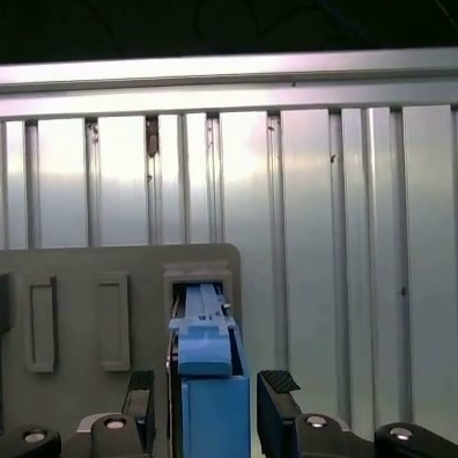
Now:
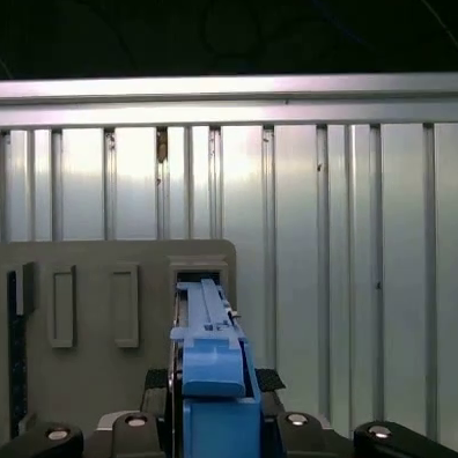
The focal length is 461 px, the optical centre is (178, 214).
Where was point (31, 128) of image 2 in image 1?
[2, 120]
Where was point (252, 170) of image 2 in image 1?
[256, 163]
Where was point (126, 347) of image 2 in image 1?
[115, 371]
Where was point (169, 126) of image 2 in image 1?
[160, 114]
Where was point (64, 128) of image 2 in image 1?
[39, 120]
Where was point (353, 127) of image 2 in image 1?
[370, 111]
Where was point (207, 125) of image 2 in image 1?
[204, 112]
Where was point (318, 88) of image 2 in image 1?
[330, 67]
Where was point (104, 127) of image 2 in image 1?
[85, 117]
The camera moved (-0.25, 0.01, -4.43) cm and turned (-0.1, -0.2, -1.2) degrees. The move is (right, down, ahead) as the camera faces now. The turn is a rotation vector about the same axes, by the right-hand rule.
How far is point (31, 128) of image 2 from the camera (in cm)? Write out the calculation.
Match in image 1: (2, 120)
Lens distortion: small
Corrected for the turn = (2, 120) rotated by (0.1, 0.2, 1.2) degrees = (6, 116)
Disparity in x = 6 − 31 = -25 px
Pixels from centre = 6 − 178 = -172 px
Depth = (focal length × move right − pixels from centre × move ahead) / disparity = (461 × (-0.25) − (-172) × (-4.43)) / (-25) = (-115.25 − 761.96) / (-25) = -877.21 / (-25) = 35.1 cm
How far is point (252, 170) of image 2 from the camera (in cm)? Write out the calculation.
Match in image 1: (256, 163)
Lens distortion: small
Corrected for the turn = (256, 163) rotated by (0.1, 0.2, 1.2) degrees = (259, 164)
Disparity in x = 259 − 252 = 7 px, too small to triangulate
Depth ≈ 34.3 cm
